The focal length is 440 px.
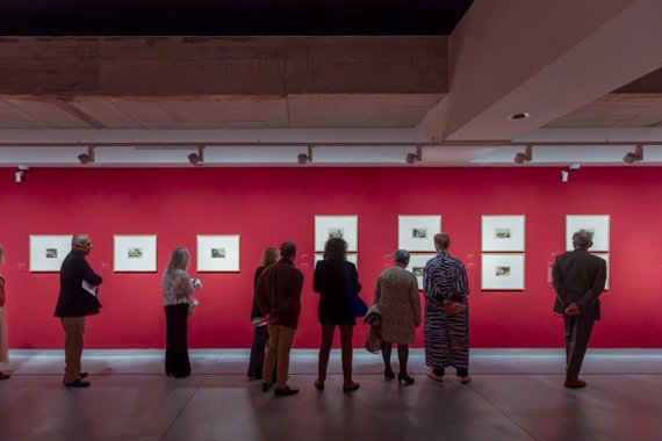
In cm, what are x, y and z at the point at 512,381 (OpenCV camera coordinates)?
(240, 213, 585)

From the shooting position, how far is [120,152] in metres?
6.85

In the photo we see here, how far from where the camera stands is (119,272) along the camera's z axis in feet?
23.3

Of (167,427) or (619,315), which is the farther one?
(619,315)

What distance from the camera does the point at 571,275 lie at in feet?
18.4

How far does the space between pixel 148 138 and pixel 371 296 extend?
430 centimetres

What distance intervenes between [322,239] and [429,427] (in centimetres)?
363

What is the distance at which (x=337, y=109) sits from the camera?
5.88 meters

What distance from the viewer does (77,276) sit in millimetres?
5299

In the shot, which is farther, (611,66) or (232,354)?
(232,354)

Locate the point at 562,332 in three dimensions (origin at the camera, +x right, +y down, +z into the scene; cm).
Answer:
(381, 186, 737)

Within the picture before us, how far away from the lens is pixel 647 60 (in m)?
3.01

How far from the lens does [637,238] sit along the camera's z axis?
293 inches

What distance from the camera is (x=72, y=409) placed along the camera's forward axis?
4633 millimetres

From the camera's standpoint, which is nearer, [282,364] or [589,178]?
[282,364]

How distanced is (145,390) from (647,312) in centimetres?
780

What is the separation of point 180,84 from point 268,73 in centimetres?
92

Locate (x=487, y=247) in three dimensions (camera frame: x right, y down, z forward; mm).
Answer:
(2559, 456, 7359)

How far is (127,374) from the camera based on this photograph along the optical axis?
19.7ft

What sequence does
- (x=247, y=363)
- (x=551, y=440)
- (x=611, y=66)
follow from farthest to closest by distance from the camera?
(x=247, y=363) > (x=551, y=440) > (x=611, y=66)

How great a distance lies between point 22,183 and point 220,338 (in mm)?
4088

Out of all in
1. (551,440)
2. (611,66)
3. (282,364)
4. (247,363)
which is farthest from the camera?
(247,363)

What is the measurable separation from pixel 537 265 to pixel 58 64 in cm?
720
